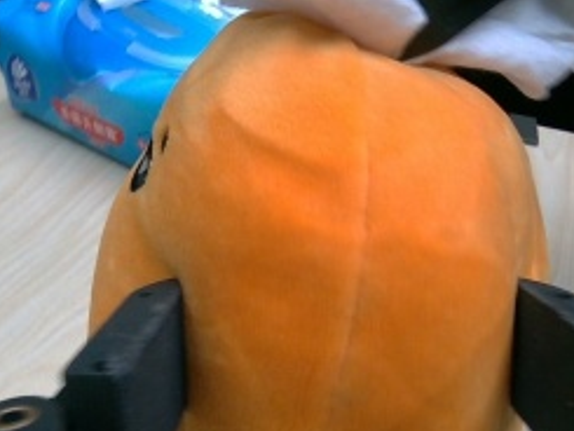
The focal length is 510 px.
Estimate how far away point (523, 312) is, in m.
0.087
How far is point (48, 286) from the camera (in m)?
0.225
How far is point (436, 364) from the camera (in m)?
0.078
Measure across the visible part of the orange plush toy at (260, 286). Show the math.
Real size ≈ 8.2 cm
Edges: (92, 286), (514, 286)
Apparent size = 514 - 92 = 422 px
